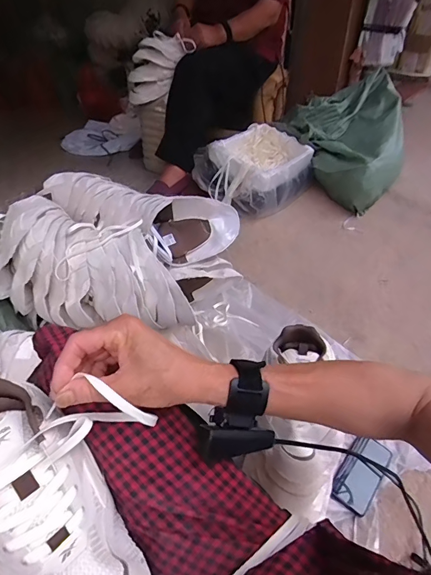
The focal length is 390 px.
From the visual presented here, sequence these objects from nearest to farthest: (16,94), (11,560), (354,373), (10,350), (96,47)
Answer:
(11,560)
(354,373)
(10,350)
(96,47)
(16,94)

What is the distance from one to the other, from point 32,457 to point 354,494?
25.58 inches

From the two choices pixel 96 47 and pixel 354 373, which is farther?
pixel 96 47

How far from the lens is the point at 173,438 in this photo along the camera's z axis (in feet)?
1.204

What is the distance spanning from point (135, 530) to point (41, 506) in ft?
0.307

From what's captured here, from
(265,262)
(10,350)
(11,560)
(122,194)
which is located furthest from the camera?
(265,262)

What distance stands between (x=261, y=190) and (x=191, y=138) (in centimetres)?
37.5

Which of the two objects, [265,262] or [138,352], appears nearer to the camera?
[138,352]

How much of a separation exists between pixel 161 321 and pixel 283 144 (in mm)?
968

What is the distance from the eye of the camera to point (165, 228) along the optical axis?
3.114ft

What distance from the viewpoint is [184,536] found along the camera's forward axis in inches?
13.34

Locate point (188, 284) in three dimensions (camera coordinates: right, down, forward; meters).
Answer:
(-0.069, -0.008, 1.004)

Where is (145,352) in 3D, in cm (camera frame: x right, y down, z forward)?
(-5.9, 5.5, 32.9)

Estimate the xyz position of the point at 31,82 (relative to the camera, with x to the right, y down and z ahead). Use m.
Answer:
(-1.072, -1.192, 2.266)

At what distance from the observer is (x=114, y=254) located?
2.543 ft

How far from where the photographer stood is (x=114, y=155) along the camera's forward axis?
164.2 cm

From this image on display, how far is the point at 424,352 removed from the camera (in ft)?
3.341

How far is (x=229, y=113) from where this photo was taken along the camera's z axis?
4.747 feet

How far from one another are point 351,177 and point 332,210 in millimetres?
136

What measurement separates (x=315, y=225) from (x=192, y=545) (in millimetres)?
1175

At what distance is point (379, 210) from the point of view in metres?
1.455

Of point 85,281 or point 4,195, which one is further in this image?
point 4,195

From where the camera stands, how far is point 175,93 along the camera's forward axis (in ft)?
4.341
